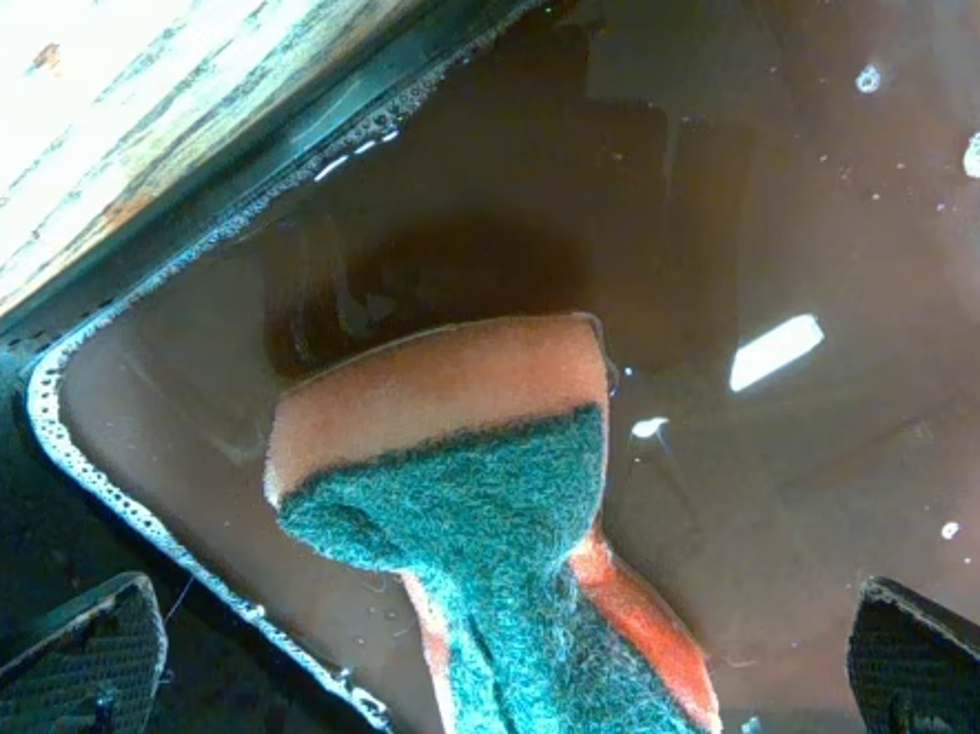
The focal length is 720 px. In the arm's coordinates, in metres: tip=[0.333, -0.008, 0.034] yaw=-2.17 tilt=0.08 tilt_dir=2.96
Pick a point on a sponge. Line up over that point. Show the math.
Sponge: pixel (435, 462)
Spot straight below the gripper: (497, 544)
Offset right in the image ≈ -0.009 m
Offset up in the image ≈ 0.015 m
Image right, in the arm's axes = (cos(yaw), sin(yaw)) = (cos(-2.17), sin(-2.17)) = (-0.564, -0.826)
Image up, in the arm's axes = (-sin(yaw), cos(yaw)) = (0.826, -0.564)
Move = offset right * image right + offset up * image up = -0.009 * (-0.564, -0.826) + 0.015 * (0.826, -0.564) = (0.017, -0.001) m
New position = tip + move = (0.333, -0.008) + (0.017, -0.001) = (0.350, -0.009) m
Distance to move = sqrt(0.017^2 + (-0.001)^2) = 0.017 m
Lined up already (within 0.02 m)? 0.017 < 0.02, so yes
